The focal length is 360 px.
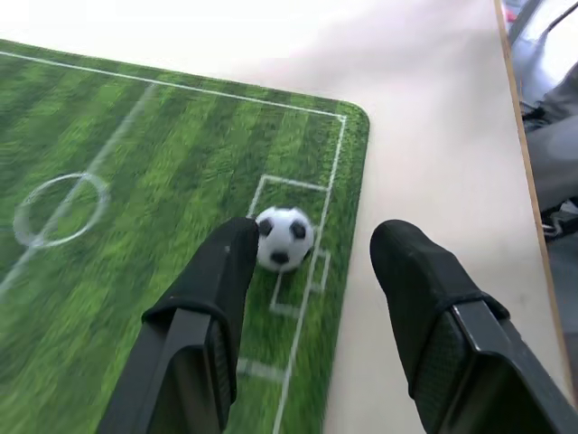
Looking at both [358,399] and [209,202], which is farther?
[209,202]

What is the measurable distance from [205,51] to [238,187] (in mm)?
102

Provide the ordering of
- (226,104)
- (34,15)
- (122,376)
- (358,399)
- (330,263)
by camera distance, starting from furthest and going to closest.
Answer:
(34,15), (226,104), (330,263), (358,399), (122,376)

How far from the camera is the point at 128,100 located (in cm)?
17.5

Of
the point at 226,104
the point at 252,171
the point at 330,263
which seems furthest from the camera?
the point at 226,104

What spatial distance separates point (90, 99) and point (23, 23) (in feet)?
0.302

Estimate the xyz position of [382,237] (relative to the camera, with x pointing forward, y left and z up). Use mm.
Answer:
(108, -29, -6)

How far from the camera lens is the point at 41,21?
0.213m

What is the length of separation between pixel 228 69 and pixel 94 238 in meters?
0.115

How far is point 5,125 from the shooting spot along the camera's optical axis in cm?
16.2

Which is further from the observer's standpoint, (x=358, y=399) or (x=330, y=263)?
(x=330, y=263)

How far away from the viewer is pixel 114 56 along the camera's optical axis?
19.6 cm

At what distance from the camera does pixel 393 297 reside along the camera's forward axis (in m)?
0.098

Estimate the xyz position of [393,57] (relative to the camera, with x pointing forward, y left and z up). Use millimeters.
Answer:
(205, -61, 94)

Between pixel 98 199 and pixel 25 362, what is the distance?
0.203 ft

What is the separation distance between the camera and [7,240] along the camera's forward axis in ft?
0.423

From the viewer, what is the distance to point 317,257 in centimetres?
13.0

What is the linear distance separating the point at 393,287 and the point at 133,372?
67 mm

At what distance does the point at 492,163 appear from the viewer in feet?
0.533

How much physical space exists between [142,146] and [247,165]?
4.9cm

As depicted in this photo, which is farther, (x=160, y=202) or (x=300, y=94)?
(x=300, y=94)

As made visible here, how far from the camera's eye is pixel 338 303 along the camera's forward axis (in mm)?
121

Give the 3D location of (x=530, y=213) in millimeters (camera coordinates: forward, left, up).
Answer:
(147, -102, 2)
